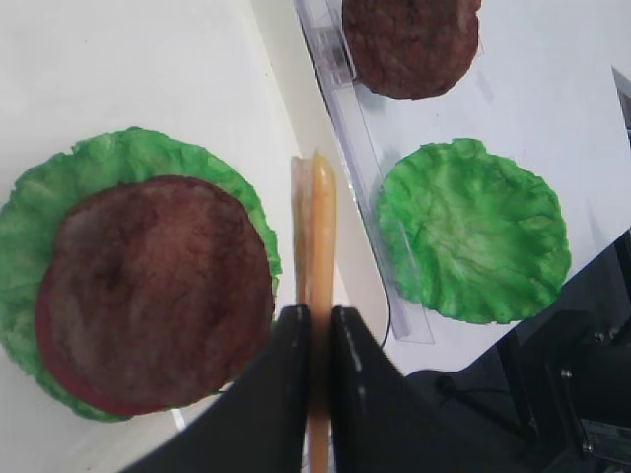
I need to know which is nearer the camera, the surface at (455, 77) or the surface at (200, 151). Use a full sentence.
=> Of the surface at (455, 77) and the surface at (200, 151), the shallower in depth is the surface at (200, 151).
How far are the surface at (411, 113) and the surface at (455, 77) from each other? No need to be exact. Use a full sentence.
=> Measured point to point, the surface at (411, 113) and the surface at (455, 77) are 9 cm apart.
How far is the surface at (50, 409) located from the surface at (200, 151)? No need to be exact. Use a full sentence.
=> The surface at (50, 409) and the surface at (200, 151) sit about 12 cm from each other.
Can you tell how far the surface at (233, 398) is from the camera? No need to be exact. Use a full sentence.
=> The camera is separated from the surface at (233, 398) by 8 cm.
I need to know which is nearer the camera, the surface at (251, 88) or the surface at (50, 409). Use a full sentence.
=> Of the two, the surface at (251, 88) and the surface at (50, 409), the one nearest the camera is the surface at (50, 409).
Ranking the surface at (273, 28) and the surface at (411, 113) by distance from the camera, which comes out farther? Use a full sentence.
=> Comparing the surface at (411, 113) and the surface at (273, 28), the more distant object is the surface at (411, 113).
